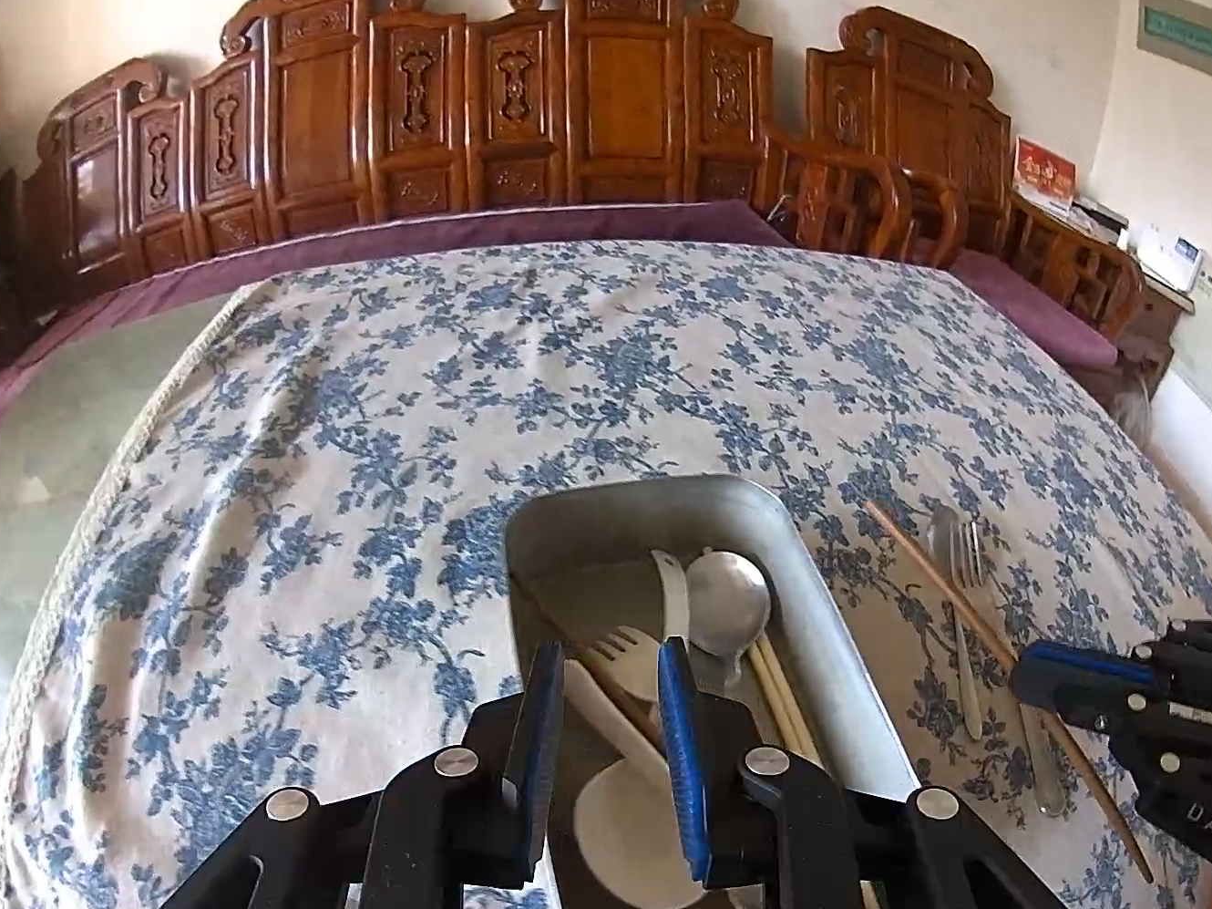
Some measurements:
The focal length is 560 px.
If this photo were flipped top to bottom, which half would the metal fork at (970, 572) appear in, right or left? right
If the metal spoon at (727, 584) were pushed toward the left edge of the photo, would it get horizontally farther from the metal fork at (970, 572)? yes
Sliding the metal spoon at (727, 584) toward the brown chopstick at (975, 621)? Push it left or right, as the camera sees it? right
